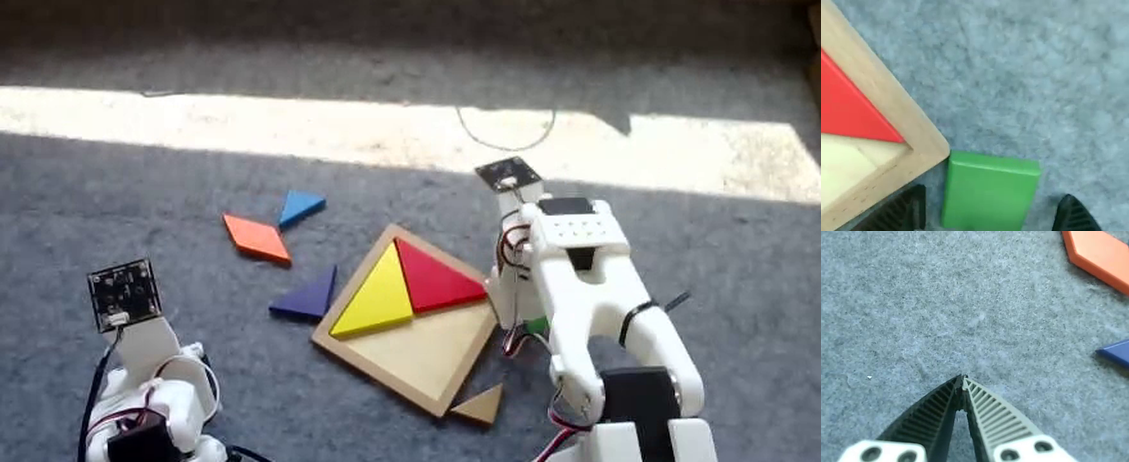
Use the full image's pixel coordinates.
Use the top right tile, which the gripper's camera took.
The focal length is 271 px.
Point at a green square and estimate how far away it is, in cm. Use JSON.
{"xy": [990, 190], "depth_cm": 10.9}
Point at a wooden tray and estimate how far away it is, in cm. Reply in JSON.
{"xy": [894, 109], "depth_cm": 9.6}
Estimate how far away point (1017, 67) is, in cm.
9.6
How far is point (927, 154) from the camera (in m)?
0.10
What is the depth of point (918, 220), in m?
0.11
